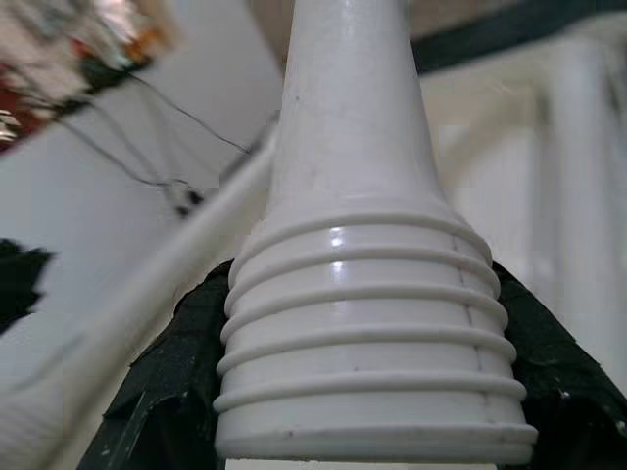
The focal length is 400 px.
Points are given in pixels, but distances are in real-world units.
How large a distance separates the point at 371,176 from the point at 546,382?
0.043m

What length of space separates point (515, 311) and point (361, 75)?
5.6 cm

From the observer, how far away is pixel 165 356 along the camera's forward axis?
6.4 centimetres

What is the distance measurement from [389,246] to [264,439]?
3.3 centimetres

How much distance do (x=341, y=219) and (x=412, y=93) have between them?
0.042 metres

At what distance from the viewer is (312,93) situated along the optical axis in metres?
0.085

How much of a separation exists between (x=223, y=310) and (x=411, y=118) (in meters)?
0.054

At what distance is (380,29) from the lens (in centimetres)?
9.3

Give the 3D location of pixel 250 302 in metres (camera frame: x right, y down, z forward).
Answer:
(-0.011, 0.012, 0.066)

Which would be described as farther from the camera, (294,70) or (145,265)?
(145,265)

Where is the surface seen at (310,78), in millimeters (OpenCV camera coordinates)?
(-1, -33, 88)

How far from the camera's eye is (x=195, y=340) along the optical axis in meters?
0.067

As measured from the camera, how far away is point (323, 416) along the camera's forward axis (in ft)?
0.171

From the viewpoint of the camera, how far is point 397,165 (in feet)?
0.238

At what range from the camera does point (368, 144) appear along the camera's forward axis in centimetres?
7.4

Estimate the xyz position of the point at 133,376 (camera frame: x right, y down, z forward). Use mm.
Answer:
(-29, 24, 62)

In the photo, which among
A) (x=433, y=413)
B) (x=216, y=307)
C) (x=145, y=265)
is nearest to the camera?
(x=433, y=413)

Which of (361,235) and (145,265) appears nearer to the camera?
(361,235)

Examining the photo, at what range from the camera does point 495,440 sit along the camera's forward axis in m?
0.054

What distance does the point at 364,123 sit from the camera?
0.077m

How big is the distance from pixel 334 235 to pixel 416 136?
0.032 meters

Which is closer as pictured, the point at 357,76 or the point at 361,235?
the point at 361,235

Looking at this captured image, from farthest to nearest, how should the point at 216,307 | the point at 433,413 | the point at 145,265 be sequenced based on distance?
the point at 145,265, the point at 216,307, the point at 433,413
